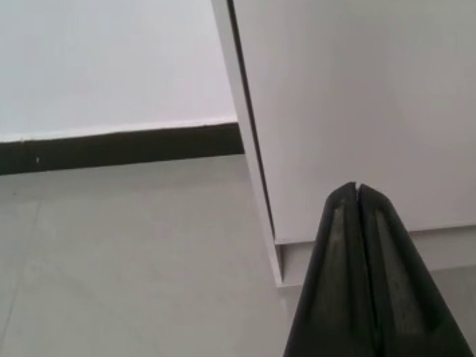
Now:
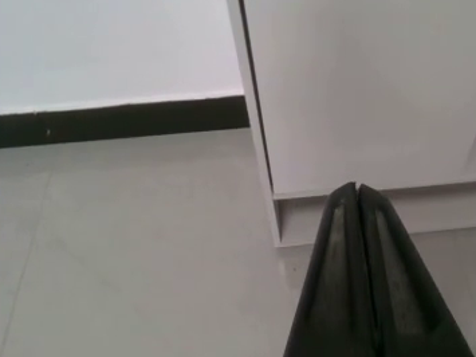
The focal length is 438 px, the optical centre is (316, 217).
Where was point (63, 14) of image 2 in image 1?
[49, 40]
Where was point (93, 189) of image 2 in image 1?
[83, 222]
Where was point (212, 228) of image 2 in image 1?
[209, 265]
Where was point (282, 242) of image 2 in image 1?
[284, 282]
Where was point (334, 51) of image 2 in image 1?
[342, 101]
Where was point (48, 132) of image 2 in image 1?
[37, 160]
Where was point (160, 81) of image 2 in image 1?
[154, 108]
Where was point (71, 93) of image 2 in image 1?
[60, 120]
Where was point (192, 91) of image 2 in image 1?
[188, 118]
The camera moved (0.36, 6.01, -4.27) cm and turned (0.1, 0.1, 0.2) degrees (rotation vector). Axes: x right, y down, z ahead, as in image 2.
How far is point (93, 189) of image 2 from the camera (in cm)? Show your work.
Match in image 1: (83, 222)
Lens distortion: small
Without the rotation = (83, 222) rotated by (-0.1, -0.1, -0.2) degrees = (82, 224)
Disparity in y = 224 - 189 = 35 px
Pixels from centre = 224 - 217 = 7 px
Depth = (focal length · move down - pixels from centre · move ahead) / disparity = (438 · 6.01 - 7 · (-4.27)) / 35 = (2632.38 - (-29.89)) / 35 = 2662.27 / 35 = 76.1 cm
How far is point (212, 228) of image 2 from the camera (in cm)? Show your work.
Match in image 1: (209, 265)
Lens distortion: small
Without the rotation = (209, 265) rotated by (-0.1, -0.1, -0.2) degrees = (208, 266)
Disparity in y = 266 - 228 = 38 px
Pixels from centre = 266 - 217 = 49 px
Depth = (focal length · move down - pixels from centre · move ahead) / disparity = (438 · 6.01 - 49 · (-4.27)) / 38 = (2632.38 - (-209.23)) / 38 = 2841.61 / 38 = 74.8 cm
